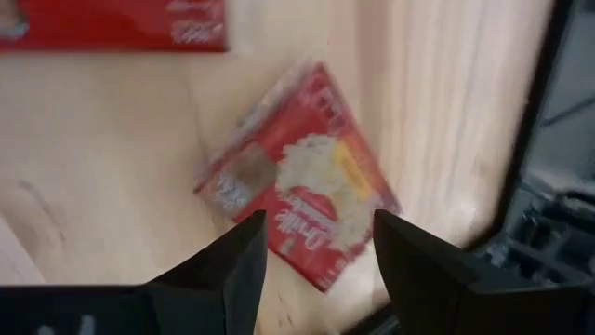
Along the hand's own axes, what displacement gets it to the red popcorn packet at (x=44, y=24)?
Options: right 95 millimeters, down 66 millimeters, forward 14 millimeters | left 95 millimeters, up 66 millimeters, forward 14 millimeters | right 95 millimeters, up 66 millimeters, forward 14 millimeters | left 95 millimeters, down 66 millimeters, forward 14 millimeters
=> left 95 millimeters, up 66 millimeters, forward 14 millimeters
